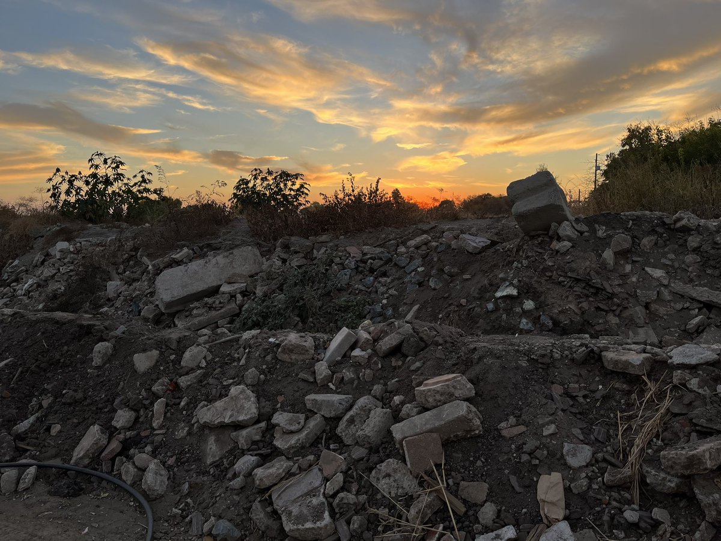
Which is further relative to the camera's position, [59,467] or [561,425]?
[59,467]

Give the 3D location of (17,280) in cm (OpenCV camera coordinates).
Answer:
(-745, 22, 1066)

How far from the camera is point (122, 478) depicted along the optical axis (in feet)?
12.3

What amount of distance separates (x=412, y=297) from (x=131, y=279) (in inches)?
208

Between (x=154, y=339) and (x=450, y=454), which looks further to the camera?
(x=154, y=339)

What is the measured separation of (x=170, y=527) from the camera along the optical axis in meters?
3.29

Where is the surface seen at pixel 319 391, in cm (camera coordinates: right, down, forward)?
(-32, 93, 379)

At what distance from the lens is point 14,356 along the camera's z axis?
16.1 feet

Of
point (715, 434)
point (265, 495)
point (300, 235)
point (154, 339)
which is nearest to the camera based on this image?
point (715, 434)

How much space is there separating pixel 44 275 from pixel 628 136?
13521mm

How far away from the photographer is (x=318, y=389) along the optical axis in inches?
150

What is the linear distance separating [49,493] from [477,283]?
4.95m

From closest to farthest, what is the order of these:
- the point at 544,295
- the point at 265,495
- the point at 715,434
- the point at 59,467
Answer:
the point at 715,434 < the point at 265,495 < the point at 59,467 < the point at 544,295

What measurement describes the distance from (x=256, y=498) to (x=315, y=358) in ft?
3.94

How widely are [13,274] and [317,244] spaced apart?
24.1ft

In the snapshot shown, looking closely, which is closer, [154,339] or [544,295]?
[154,339]

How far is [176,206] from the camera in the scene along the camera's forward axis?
36.1ft

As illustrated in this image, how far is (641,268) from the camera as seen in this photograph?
20.4ft

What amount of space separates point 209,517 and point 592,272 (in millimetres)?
5013

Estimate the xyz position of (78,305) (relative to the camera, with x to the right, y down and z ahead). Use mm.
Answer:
(-5001, 613, 8695)

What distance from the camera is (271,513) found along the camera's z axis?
3.09 m

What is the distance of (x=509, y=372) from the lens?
3.37 meters

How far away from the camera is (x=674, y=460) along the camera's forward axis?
255 cm
